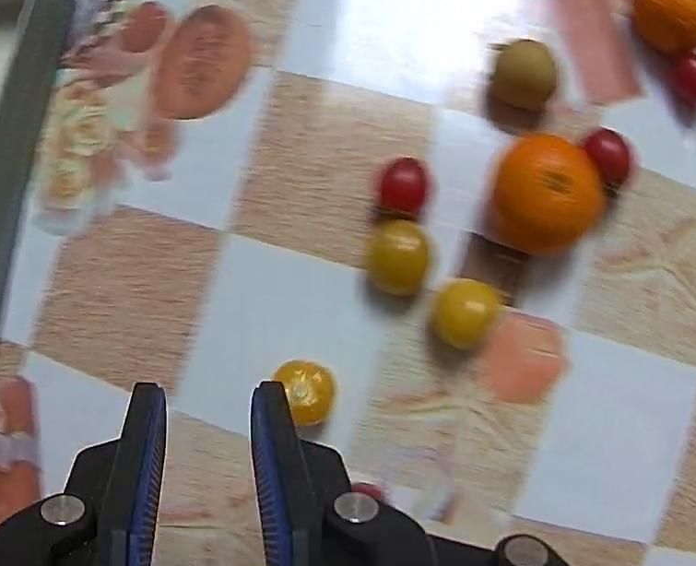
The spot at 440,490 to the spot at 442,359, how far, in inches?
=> Looks like 1.8 in.
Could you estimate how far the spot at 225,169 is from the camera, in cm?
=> It's roughly 20.1 cm from the lens.
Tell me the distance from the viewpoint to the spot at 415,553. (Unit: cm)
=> Roughly 7.0 cm.
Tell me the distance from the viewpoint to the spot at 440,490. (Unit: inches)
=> It's roughly 7.3 in from the lens.
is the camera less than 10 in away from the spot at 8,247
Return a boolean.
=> true
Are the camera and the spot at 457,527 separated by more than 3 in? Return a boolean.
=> true
